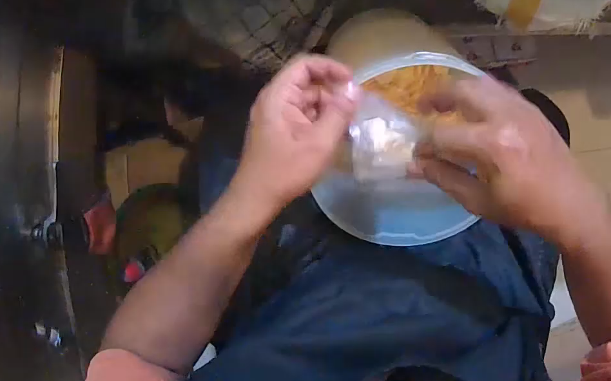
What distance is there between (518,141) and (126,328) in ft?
1.181

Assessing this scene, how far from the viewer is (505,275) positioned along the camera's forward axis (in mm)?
426

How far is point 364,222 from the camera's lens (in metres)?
0.475

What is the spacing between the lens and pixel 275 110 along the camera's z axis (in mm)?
289

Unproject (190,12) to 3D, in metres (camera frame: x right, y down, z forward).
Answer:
(-0.186, -0.272, 0.563)

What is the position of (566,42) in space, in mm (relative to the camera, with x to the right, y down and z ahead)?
(697, -366, 845)

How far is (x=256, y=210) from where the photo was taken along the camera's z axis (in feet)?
0.976

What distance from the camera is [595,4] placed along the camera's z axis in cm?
45.5

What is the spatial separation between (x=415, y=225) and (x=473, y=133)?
0.870 ft

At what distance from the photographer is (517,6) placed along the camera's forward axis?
0.510 m

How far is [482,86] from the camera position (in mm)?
243

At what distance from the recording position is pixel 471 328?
0.976 feet

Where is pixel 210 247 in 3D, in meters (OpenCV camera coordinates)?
(-0.075, 0.047, 0.309)

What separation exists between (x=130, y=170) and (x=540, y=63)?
1.163m

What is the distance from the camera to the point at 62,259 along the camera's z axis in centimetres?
50.2
